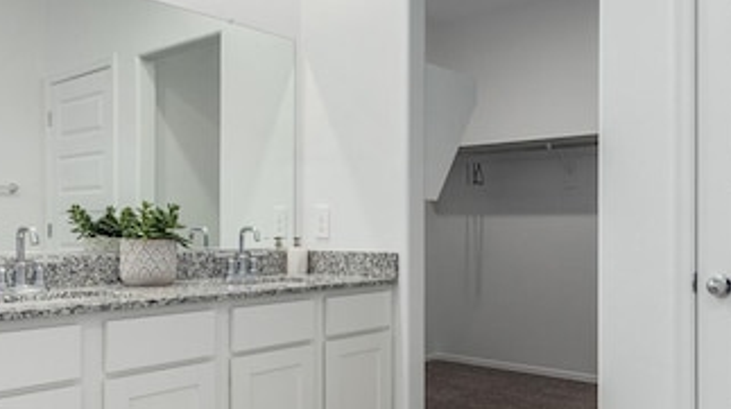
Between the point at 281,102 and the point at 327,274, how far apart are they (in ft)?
2.52

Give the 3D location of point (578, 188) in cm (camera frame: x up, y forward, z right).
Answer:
(11, 496, 154)

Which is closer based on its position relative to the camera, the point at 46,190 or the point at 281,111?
the point at 46,190

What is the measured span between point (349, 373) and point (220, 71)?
1.29m

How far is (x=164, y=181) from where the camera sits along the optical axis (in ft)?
8.94

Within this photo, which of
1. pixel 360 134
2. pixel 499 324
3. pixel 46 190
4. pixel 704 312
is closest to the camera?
pixel 704 312

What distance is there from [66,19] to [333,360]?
1.44 metres

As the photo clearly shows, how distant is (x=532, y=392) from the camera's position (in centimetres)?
457

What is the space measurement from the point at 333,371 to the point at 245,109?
1.16 m

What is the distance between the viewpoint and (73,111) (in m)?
2.47

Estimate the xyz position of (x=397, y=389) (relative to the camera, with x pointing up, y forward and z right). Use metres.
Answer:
(-0.74, 2.76, 0.13)

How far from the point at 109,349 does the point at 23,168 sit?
780mm

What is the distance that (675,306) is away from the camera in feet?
6.41

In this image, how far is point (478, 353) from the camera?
5.54 m

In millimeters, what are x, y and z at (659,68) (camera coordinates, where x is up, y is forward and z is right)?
(399, 2028, 870)

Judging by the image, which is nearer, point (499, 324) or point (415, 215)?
point (415, 215)

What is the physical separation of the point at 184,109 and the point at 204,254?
56 centimetres

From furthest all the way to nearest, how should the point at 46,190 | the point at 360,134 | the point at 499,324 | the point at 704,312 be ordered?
the point at 499,324, the point at 360,134, the point at 46,190, the point at 704,312

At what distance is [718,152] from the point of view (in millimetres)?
1906

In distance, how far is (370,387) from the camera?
2.65m

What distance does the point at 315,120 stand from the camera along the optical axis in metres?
3.05

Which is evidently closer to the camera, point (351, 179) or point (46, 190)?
point (46, 190)

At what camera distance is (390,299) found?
276 centimetres
